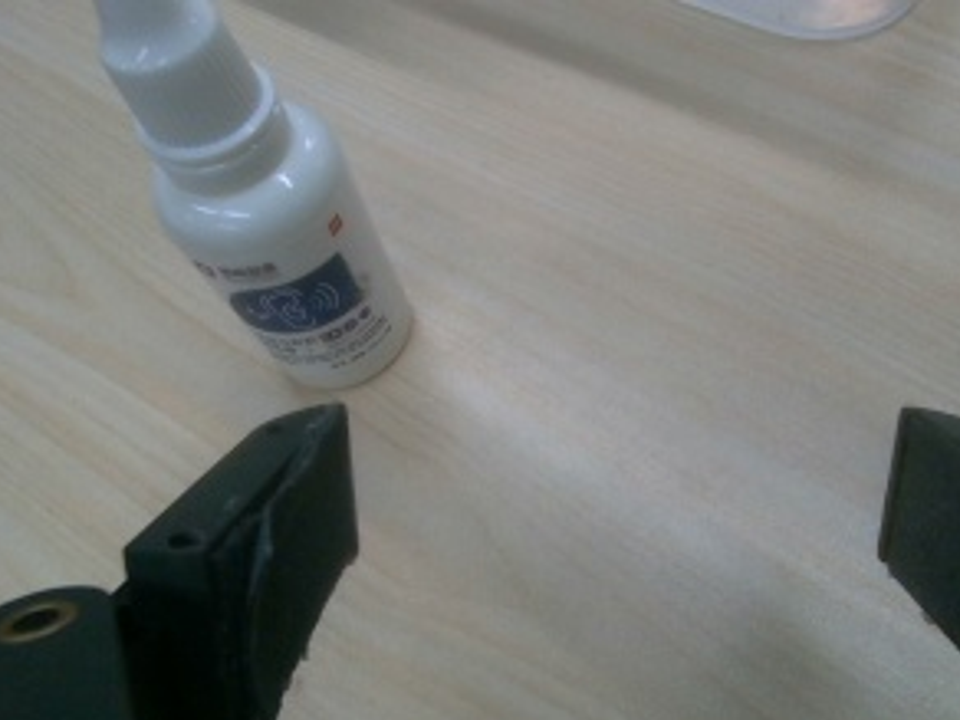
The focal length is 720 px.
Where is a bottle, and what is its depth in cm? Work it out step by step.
Pixel: (267, 205)
Edge pixels: (163, 221), (334, 145)
Size in pixels = √((334 − 163)² + (221 − 145)²) = 187 px
Actual size ≈ 2.7 cm
Depth = focal length × actual size ÷ size in pixels = 720 × 2.7 ÷ 187 = 10.4 cm
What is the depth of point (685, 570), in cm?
12.6
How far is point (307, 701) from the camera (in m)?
0.12
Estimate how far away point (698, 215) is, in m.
0.16
